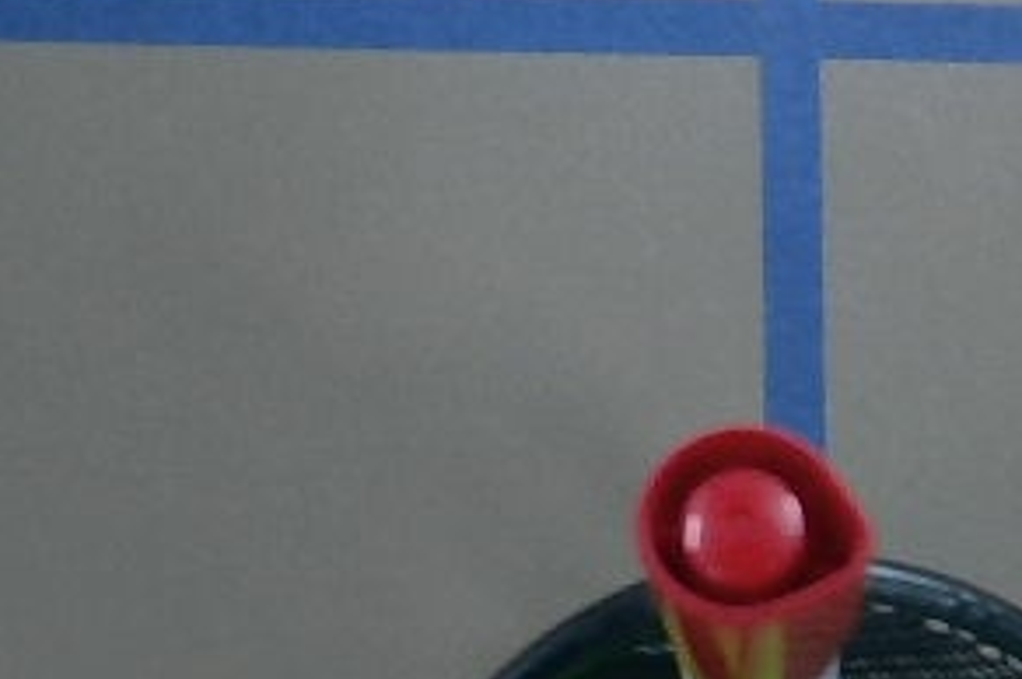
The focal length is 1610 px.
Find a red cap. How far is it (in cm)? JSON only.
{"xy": [757, 544], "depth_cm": 11.9}
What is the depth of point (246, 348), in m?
0.26
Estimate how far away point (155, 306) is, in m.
0.26
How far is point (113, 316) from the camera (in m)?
0.26
